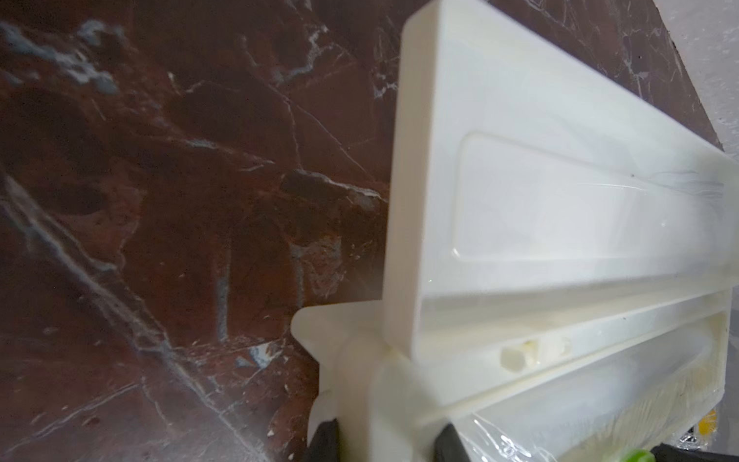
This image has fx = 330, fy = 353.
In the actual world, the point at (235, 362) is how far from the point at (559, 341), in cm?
~11.8 centimetres
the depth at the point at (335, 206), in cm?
Around 15.2 centimetres.
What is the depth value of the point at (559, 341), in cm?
The camera is 9.8 centimetres from the point at (559, 341).
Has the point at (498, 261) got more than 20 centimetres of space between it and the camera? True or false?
false
